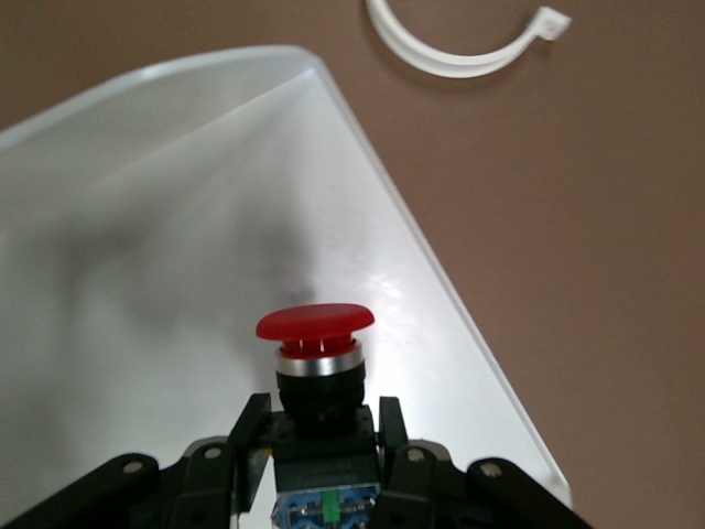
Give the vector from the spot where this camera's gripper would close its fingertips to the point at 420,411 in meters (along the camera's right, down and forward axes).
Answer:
(0.044, 0.015, 0.055)

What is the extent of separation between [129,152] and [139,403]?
0.394 ft

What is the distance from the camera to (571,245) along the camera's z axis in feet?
1.223

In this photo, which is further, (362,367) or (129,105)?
(129,105)

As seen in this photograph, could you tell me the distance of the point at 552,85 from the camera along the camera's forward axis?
1.229 feet

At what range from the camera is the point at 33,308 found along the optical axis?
0.197m

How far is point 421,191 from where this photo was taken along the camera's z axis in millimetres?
361

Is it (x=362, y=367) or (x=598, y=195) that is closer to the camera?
(x=362, y=367)

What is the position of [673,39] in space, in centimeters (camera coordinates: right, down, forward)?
(29.1, -20.7, 38.7)

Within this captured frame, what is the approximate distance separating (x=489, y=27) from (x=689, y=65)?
0.190 meters

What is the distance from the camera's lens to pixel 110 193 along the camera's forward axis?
202 mm

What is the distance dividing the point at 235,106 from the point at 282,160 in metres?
0.035

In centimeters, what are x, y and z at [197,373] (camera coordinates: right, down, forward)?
(-7.6, 5.2, 20.5)

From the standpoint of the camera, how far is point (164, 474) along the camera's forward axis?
11.5 cm

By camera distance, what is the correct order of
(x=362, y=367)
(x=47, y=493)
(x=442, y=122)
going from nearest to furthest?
1. (x=362, y=367)
2. (x=47, y=493)
3. (x=442, y=122)

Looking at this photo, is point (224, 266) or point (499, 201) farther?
point (499, 201)

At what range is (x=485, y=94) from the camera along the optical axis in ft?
1.209

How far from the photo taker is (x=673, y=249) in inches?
15.06

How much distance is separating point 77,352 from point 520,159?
0.350 m

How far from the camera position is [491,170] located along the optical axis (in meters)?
0.368

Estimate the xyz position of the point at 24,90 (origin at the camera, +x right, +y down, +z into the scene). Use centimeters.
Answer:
(-25.8, -13.7, 32.9)

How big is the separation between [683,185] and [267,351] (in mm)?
402

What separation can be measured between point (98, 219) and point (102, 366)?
70 millimetres

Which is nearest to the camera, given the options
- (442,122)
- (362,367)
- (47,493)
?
(362,367)

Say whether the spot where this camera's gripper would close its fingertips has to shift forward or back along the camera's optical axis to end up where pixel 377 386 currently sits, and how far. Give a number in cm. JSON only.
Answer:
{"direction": "forward", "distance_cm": 5.3}

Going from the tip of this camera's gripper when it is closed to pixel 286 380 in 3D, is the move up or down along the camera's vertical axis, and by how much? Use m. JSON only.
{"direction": "up", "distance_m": 0.023}

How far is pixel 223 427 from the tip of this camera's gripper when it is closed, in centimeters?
7.0
